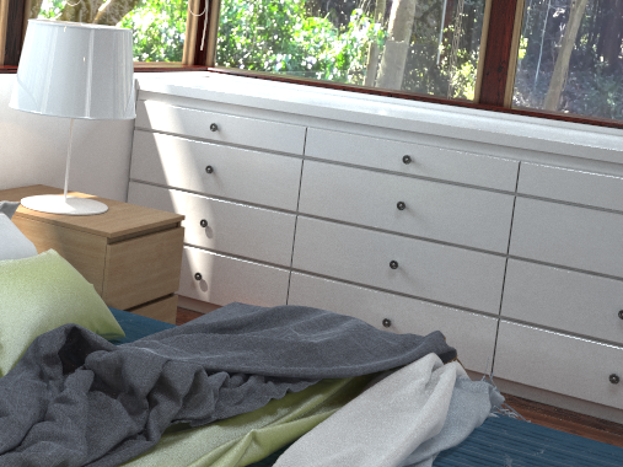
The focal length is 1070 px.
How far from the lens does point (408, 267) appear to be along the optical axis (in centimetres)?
385

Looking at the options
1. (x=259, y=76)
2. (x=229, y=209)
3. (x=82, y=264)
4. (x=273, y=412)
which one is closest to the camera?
(x=273, y=412)

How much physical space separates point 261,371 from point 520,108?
7.59ft

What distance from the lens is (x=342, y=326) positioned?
9.09ft

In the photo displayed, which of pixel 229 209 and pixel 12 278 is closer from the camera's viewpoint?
pixel 12 278

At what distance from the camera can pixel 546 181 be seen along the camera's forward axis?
3.61m

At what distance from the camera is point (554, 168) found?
3.60 metres

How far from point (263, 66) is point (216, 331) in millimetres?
2362

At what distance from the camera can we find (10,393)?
78.7 inches

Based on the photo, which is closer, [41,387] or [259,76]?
[41,387]

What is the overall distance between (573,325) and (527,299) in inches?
6.4

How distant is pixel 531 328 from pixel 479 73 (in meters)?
1.16

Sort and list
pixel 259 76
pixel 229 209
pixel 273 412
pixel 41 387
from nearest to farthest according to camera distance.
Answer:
pixel 41 387, pixel 273 412, pixel 229 209, pixel 259 76

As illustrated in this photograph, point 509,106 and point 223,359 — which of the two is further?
point 509,106

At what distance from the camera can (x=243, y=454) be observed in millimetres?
2117

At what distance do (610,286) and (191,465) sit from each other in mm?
2001

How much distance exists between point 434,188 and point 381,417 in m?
1.46

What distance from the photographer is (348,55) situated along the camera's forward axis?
4.59 meters

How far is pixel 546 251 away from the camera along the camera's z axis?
144 inches

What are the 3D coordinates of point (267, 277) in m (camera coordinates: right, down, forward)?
(-0.17, 0.16, 4.08)

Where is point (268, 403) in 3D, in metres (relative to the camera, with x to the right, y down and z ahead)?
(-0.10, 0.36, 2.35)

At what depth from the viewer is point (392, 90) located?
14.9ft

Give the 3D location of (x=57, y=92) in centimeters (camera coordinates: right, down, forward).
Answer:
(-76, -42, 315)
